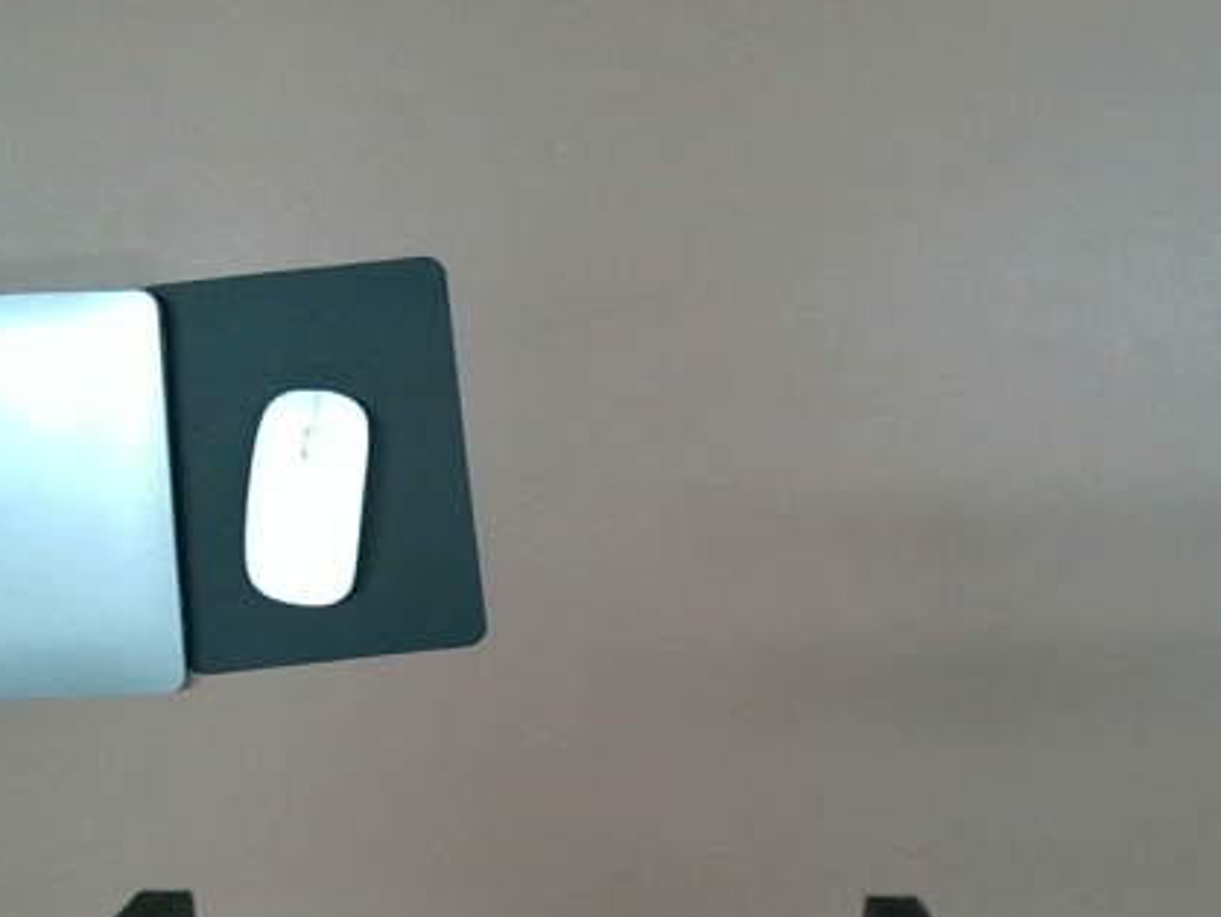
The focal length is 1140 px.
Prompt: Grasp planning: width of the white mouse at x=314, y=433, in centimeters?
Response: approx. 5.9 centimeters

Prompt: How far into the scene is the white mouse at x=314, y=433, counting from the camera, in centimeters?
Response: approx. 58.7 centimeters

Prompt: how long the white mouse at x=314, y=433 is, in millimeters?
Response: approx. 112 millimeters

